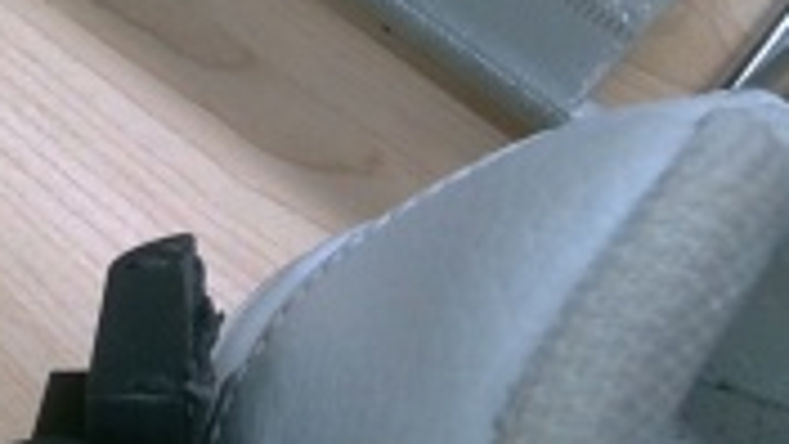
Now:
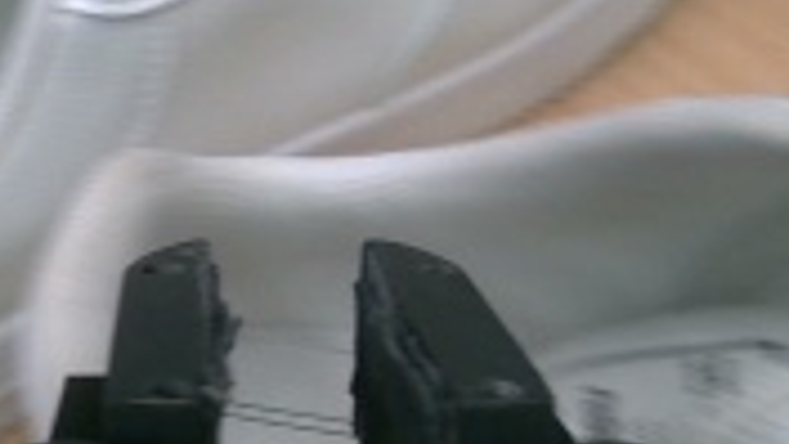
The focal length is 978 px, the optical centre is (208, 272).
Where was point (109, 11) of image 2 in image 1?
out of view
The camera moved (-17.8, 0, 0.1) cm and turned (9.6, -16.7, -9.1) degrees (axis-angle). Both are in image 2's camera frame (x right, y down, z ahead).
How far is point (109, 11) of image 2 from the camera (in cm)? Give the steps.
Match in image 1: out of view, so can't triangulate
Depth: about 17.8 cm
